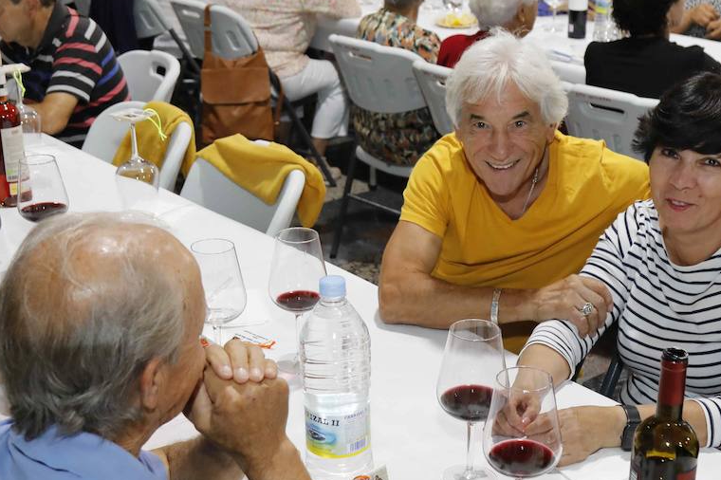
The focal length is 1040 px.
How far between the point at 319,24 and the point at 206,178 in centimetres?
239

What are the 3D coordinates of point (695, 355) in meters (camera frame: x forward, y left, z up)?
(1.99, -0.65, -0.22)

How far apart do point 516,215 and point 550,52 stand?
6.78ft

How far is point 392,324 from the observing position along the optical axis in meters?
2.10

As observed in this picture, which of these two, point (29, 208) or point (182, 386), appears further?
point (29, 208)

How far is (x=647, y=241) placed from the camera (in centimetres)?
203

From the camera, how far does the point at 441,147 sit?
2.43 m

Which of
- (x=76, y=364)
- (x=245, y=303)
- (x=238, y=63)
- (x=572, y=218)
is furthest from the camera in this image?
(x=238, y=63)

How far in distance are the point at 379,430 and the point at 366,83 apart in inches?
97.5

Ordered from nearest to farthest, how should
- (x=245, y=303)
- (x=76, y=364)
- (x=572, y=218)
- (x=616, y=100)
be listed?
(x=76, y=364) → (x=245, y=303) → (x=572, y=218) → (x=616, y=100)

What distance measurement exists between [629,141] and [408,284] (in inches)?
57.8

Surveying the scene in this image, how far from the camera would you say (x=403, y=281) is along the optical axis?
215 centimetres

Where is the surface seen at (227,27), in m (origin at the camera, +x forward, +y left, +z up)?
(4.75, 0.60, 0.96)

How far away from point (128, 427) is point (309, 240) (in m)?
0.76

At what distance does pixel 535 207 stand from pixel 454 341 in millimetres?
953

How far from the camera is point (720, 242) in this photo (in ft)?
6.35

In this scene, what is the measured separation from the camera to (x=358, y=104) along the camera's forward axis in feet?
13.5

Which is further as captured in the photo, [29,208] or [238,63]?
[238,63]

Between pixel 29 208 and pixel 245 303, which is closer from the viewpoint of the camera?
pixel 245 303

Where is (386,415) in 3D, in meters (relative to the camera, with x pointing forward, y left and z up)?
(1.75, -0.04, -0.29)

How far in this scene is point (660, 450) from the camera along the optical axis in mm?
1201

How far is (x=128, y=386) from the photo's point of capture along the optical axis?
113 cm

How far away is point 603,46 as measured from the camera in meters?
3.54
